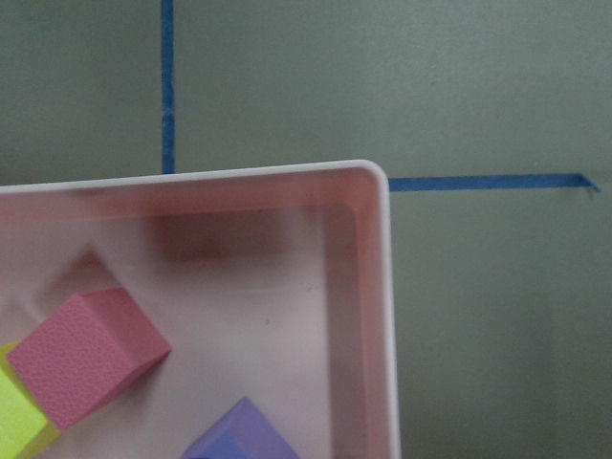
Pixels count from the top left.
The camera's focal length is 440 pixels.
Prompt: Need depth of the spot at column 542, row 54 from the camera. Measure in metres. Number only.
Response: 0.332

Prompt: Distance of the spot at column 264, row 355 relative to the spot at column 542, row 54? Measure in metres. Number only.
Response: 0.308

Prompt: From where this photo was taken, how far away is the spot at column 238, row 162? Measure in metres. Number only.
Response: 0.342

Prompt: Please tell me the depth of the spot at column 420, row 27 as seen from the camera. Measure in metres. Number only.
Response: 0.339

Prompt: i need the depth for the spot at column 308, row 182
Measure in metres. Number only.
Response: 0.263

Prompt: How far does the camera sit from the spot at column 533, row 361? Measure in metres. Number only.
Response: 0.321

